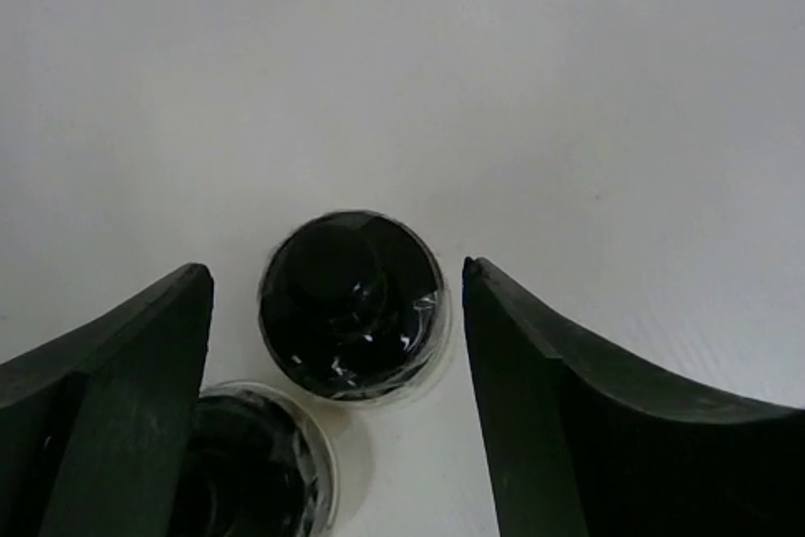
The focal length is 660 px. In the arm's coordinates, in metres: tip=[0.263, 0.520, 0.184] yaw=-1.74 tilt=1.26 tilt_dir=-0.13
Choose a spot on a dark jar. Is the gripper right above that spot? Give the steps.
Dark jar: pixel (353, 307)
Going straight down, the gripper lands at: (343, 287)
Error right in the image ≈ 0.001 m
Error up in the image ≈ -0.003 m
Image right, in the arm's axes = (cos(yaw), sin(yaw)) = (cos(-1.74), sin(-1.74)) = (-0.168, -0.986)
Image up, in the arm's axes = (-sin(yaw), cos(yaw)) = (0.986, -0.168)
Move = error right * image right + error up * image up = 0.001 * (-0.168, -0.986) + (-0.003) * (0.986, -0.168) = (-0.003, 0.000) m
New position = tip + move = (0.263, 0.520) + (-0.003, 0.000) = (0.260, 0.520) m
Distance to move = sqrt((-0.003)^2 + 0.000^2) = 0.003 m
Lined up (within 0.02 m)? 0.003 < 0.02, so yes
